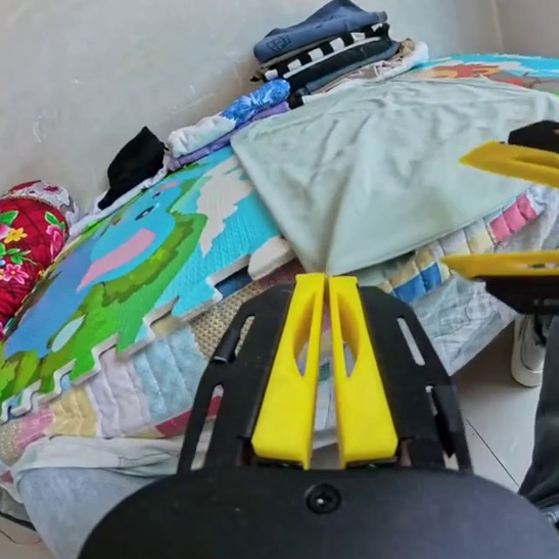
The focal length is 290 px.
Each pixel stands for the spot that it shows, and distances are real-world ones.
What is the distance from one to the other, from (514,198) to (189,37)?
1543mm

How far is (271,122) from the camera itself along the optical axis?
2.834 ft

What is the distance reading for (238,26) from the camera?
3.621ft

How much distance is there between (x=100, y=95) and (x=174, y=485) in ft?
5.55

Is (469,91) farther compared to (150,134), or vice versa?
(150,134)

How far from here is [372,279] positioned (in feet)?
1.00

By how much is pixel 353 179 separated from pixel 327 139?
200 mm

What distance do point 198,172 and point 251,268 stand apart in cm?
63.1

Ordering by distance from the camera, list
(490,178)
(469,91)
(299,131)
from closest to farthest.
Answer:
(490,178) < (469,91) < (299,131)

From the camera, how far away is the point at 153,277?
1.352 ft

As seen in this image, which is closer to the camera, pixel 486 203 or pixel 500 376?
pixel 486 203

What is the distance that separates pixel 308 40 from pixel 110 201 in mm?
986

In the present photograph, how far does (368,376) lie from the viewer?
75mm

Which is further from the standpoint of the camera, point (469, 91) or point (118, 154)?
point (118, 154)

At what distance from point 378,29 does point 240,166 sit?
80.2 cm

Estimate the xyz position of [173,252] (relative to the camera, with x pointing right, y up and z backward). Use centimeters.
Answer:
(-16.8, 4.0, -44.1)

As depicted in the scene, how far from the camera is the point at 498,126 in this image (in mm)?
299

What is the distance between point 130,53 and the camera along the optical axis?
105.7 centimetres

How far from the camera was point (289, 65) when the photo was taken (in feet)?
2.89

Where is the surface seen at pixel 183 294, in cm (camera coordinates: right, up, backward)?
(-11.6, -1.9, -34.1)

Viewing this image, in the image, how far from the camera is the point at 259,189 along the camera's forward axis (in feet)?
1.47

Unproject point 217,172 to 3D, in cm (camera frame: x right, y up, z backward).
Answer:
(-16.7, 27.1, -70.9)

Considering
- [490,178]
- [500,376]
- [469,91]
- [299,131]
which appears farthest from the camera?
[500,376]
